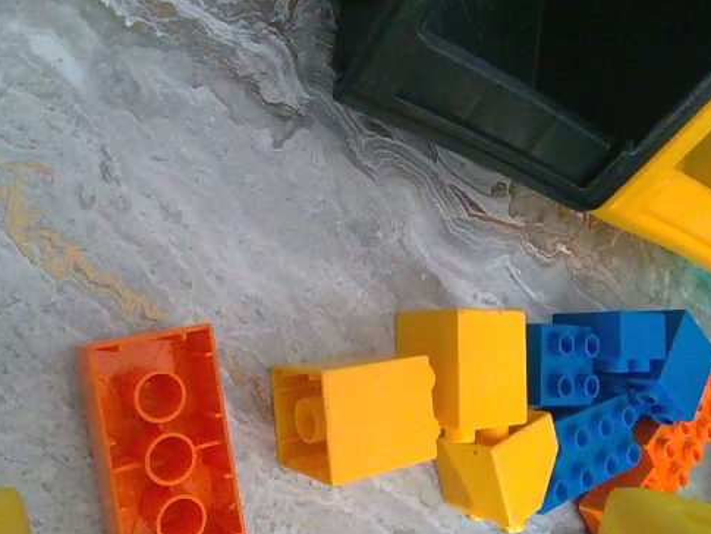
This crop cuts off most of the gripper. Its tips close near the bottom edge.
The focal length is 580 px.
| fingers to the yellow brick at x=475, y=348 forward along the gripper's pointing direction (millimetres) | 92 |
| TCP to the orange plate at x=153, y=392 along tool axis (millimetres) | 55 |
| L/R of the yellow brick at x=475, y=348 w.r.t. gripper | right |
| the orange plate at x=153, y=392 left-right relation to gripper | left |
